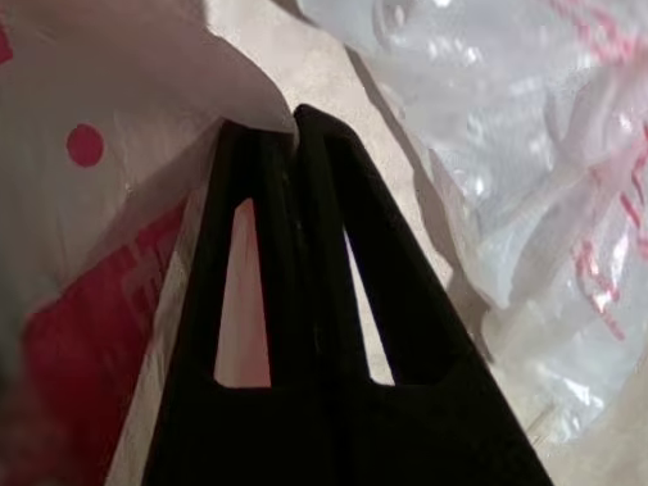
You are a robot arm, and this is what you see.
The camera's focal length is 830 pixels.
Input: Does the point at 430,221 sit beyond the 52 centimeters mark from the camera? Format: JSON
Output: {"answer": false}
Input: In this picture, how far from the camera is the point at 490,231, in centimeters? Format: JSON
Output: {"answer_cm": 35.4}
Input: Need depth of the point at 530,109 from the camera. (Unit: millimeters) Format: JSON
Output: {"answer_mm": 319}
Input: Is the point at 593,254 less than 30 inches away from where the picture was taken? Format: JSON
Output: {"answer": true}
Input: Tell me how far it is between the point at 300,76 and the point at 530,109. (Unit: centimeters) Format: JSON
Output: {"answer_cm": 10.5}
